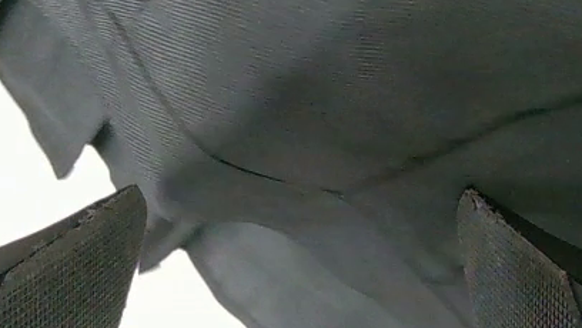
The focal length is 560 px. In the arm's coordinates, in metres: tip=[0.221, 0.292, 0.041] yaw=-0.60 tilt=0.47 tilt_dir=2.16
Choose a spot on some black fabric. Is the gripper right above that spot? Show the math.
Black fabric: pixel (345, 9)
Spot straight below the gripper: (329, 157)
Error right in the image: about 0.004 m
Error up in the image: about 0.049 m
Image right, in the arm's axes = (cos(yaw), sin(yaw)) = (cos(-0.60), sin(-0.60)) = (0.825, -0.565)
Image up, in the arm's axes = (-sin(yaw), cos(yaw)) = (0.565, 0.825)
Move = error right * image right + error up * image up = 0.004 * (0.825, -0.565) + 0.049 * (0.565, 0.825) = (0.031, 0.038) m
Target = tip + move = (0.221, 0.292) + (0.031, 0.038) = (0.252, 0.330) m
Length of the move = sqrt(0.031^2 + 0.038^2) = 0.049 m
Lined up (within 0.02 m)? 0.049 >= 0.02, so no
